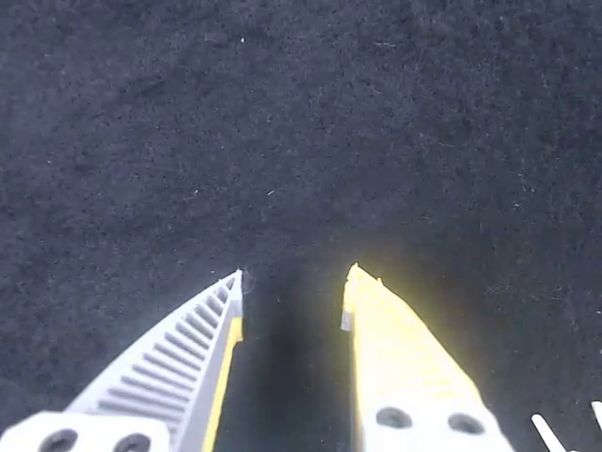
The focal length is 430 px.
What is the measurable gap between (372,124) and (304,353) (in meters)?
0.091

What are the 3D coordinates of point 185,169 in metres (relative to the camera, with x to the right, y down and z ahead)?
(-0.037, -0.018, 0.153)

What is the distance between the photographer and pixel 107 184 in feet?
0.488

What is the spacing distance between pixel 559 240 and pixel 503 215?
0.091ft

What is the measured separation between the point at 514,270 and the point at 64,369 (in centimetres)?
17.4

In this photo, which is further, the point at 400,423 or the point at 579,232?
the point at 579,232

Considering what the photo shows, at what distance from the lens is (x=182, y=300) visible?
15.4cm

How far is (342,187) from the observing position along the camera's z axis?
16.2cm

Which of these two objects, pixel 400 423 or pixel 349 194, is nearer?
pixel 400 423

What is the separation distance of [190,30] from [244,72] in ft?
0.076

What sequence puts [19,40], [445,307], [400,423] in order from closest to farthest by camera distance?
[400,423] < [19,40] < [445,307]

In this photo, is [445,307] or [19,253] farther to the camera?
[445,307]

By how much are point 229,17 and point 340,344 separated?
128 mm

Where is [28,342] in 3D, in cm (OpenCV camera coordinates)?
(-8.9, 4.1, 14.6)

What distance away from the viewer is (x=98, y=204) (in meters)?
0.148

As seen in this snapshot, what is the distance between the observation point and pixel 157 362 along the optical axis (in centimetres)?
9.1

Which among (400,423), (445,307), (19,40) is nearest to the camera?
(400,423)

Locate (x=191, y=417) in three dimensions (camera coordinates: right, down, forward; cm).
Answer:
(-1.8, 3.6, 7.9)

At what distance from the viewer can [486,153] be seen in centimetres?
17.1

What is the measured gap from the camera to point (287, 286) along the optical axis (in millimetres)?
161

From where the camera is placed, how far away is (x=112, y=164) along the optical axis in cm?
14.9

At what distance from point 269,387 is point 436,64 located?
0.139 meters

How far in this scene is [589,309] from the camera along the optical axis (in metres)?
0.182
